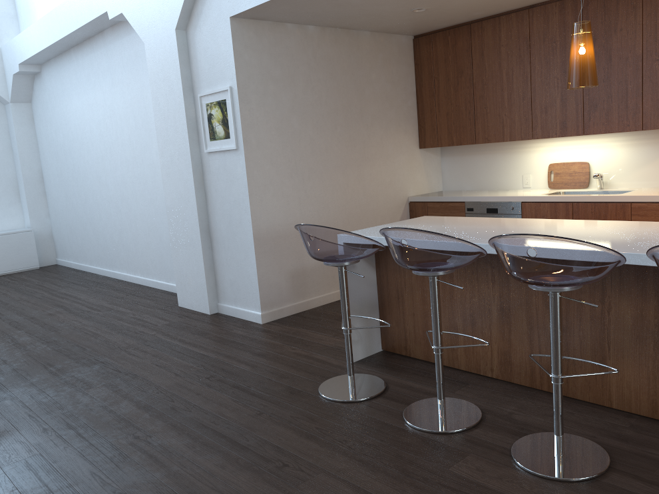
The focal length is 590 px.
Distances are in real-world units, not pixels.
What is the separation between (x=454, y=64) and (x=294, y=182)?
206 centimetres

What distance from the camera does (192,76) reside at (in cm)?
519

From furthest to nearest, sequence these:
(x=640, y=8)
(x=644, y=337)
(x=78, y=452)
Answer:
(x=640, y=8), (x=78, y=452), (x=644, y=337)

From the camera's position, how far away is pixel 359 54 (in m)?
5.62

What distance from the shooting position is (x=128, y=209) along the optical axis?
7128 millimetres

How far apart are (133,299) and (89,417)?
10.2 feet

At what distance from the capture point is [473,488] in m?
2.38

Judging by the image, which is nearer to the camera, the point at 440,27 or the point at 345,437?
the point at 345,437

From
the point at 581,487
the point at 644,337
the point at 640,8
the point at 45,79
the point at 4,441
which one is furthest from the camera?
the point at 45,79

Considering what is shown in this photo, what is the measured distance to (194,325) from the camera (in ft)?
16.9

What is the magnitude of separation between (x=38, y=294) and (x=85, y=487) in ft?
16.8

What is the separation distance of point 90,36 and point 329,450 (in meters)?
6.19

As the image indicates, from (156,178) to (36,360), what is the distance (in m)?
2.53

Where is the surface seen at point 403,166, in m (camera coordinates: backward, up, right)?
(-6.14, 0.84, 0.76)

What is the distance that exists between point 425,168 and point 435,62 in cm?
110

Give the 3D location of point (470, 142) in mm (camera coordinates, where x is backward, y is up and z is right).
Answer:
(-5814, 1031, 1391)

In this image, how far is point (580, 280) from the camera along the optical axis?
7.38 feet

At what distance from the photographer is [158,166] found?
21.0ft

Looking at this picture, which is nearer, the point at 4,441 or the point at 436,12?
the point at 4,441

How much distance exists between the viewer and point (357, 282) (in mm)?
3896

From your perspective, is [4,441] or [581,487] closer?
[581,487]

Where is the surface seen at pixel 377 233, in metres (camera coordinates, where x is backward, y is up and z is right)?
(-3.71, 0.09, 0.30)

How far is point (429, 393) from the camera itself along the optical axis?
3333 mm
